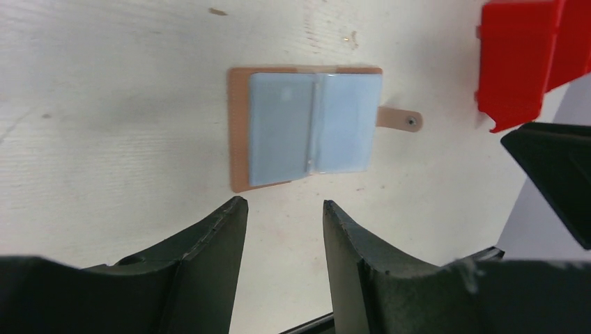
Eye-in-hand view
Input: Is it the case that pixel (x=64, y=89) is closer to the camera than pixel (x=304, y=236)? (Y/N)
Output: Y
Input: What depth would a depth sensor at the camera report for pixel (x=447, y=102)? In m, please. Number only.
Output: 0.39
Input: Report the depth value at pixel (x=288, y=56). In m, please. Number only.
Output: 0.25
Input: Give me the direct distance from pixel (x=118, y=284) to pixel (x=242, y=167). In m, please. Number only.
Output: 0.22
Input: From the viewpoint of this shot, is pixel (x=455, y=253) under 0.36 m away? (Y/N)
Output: N
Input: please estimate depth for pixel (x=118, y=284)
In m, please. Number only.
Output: 0.04
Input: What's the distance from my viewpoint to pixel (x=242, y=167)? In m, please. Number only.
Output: 0.26
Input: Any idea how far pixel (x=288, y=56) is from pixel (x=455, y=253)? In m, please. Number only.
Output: 0.54
